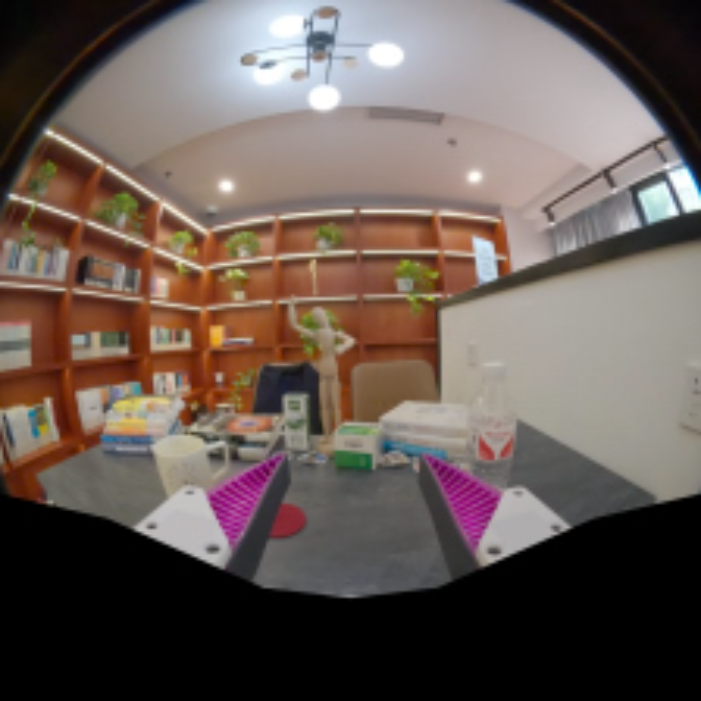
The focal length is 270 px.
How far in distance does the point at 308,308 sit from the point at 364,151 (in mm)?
1473

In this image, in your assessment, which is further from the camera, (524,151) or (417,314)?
(417,314)

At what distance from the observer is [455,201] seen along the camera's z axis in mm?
2339

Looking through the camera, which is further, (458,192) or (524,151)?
(458,192)

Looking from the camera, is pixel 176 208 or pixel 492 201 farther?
pixel 492 201

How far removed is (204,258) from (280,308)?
98.5 centimetres

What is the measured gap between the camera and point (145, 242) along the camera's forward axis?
1450 mm

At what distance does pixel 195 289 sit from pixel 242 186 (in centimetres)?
115.3

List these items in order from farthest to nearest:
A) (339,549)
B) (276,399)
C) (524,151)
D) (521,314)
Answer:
(524,151) → (276,399) → (521,314) → (339,549)

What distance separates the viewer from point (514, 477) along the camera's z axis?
0.384m

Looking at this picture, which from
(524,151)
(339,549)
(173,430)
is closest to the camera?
(339,549)

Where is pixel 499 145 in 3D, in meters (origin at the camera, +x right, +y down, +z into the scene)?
(1.099, -1.519, 1.352)

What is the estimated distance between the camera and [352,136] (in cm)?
145.1

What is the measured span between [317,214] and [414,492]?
2512 mm

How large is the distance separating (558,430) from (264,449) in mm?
668

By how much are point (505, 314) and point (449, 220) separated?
220.8 cm

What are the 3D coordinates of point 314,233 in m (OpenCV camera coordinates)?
(-0.361, -1.136, 2.492)

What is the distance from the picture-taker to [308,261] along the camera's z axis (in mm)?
2498

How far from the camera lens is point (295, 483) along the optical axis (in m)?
0.444

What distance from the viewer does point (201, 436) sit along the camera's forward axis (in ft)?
1.803

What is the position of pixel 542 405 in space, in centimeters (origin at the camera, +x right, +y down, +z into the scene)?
(47.2, 13.8, 54.3)

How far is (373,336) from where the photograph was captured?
2.524m

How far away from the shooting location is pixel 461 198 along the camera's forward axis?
89.49 inches
